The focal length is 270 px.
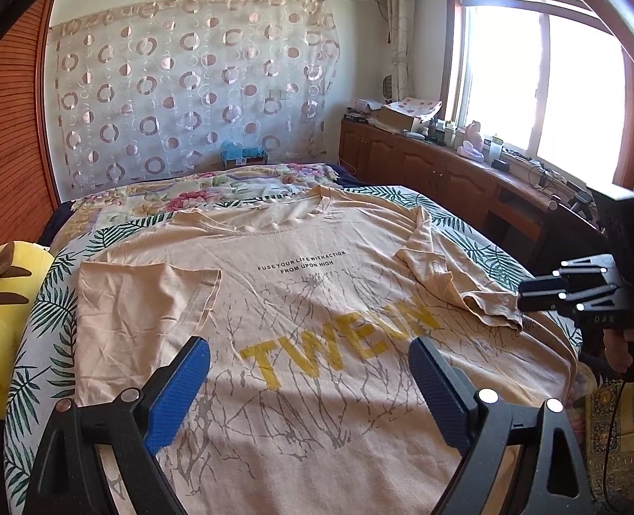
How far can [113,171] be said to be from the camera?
4.754ft

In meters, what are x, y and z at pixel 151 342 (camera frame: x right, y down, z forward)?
(-0.131, 0.066, 0.177)

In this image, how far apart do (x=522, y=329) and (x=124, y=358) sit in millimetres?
370

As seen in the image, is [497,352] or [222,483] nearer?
[222,483]

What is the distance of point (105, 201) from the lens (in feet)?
2.88

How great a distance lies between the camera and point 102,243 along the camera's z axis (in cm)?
29.0

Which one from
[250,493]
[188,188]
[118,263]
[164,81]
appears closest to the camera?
[250,493]

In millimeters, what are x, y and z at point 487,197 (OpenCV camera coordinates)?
(854, -308, 1131)

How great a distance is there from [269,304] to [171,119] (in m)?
1.86

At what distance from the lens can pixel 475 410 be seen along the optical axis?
6.0 cm

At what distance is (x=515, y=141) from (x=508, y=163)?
223mm

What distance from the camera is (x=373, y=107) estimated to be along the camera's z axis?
70.85 inches

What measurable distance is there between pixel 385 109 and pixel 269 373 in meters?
1.96

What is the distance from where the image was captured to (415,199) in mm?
483

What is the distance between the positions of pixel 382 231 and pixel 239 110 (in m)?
1.79

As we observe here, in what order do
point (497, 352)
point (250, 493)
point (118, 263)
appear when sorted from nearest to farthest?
point (250, 493) → point (497, 352) → point (118, 263)

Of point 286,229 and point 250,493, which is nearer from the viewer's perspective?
point 250,493

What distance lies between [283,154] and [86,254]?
1.91 m

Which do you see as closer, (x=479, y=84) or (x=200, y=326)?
(x=200, y=326)

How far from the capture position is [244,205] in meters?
0.38

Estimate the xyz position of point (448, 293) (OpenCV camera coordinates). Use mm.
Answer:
(135, 35, 251)

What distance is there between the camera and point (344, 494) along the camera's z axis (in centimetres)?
10.8

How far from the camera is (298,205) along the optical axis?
398mm
